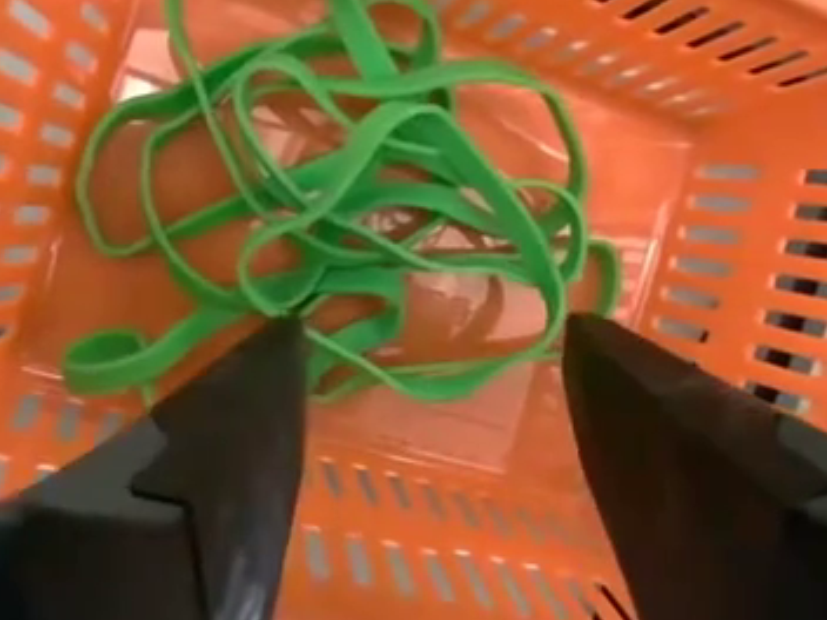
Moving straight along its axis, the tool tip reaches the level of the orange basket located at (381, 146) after 44 mm.
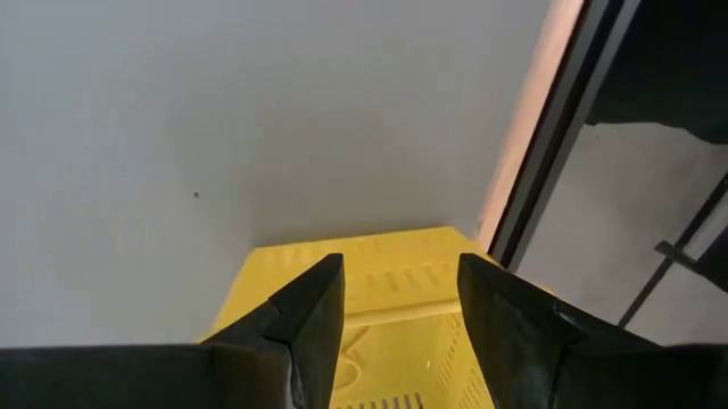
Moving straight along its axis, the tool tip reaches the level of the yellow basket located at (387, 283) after 14 mm.
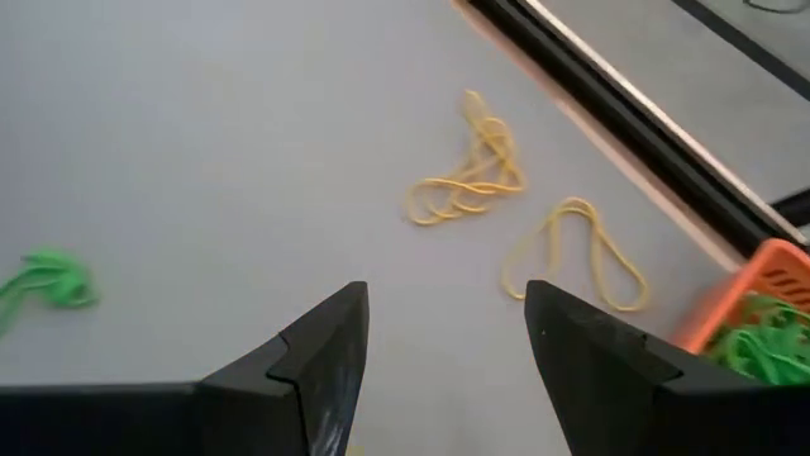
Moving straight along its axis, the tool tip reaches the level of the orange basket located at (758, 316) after 104 mm.
